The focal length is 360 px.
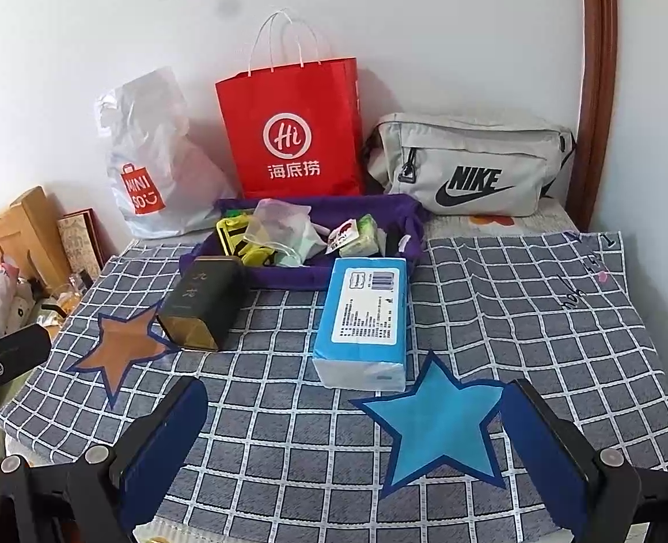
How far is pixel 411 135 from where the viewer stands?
56.2cm

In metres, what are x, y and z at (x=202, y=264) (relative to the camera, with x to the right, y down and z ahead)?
(-0.184, -0.011, 0.473)

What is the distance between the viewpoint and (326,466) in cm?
29.8

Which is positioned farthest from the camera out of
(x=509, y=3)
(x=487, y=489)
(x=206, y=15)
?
(x=206, y=15)

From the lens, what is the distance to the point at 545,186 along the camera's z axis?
0.58 meters

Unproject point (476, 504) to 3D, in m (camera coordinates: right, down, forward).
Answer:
(0.121, 0.203, 0.243)

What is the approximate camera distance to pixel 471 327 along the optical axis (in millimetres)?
395

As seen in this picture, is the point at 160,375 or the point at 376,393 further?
the point at 160,375

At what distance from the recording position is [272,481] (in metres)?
0.29

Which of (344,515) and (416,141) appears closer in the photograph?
(344,515)

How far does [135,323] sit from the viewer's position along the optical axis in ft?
1.57

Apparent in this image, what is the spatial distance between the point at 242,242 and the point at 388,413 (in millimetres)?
333

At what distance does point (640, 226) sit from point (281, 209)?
0.65 metres

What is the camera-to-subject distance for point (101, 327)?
0.48 meters

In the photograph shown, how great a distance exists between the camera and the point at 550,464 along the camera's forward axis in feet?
0.22

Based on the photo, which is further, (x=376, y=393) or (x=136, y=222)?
(x=136, y=222)

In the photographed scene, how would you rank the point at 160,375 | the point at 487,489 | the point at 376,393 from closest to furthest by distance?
the point at 487,489
the point at 376,393
the point at 160,375

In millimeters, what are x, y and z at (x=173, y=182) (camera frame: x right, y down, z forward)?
(-281, -155, 563)

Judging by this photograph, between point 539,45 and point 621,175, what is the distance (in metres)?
0.31

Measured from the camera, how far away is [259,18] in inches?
21.54

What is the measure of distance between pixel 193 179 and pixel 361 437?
0.51m

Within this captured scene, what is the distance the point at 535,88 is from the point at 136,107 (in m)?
0.75

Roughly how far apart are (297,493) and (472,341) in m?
0.25
